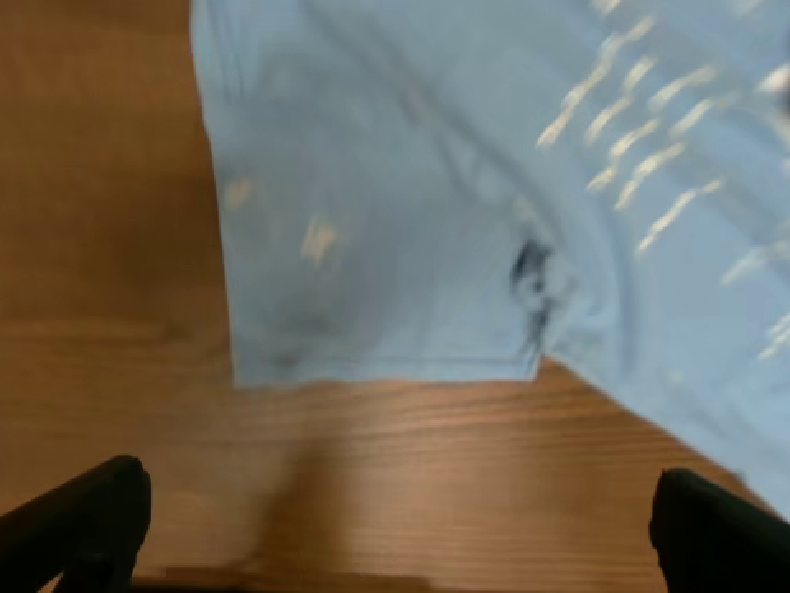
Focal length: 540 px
> Looking at this photo, what's the depth of the blue cloth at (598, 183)? No need to be exact.
Its depth is about 13 inches.
> Is the gripper to the left of the blue cloth in the image? (yes/no)
yes
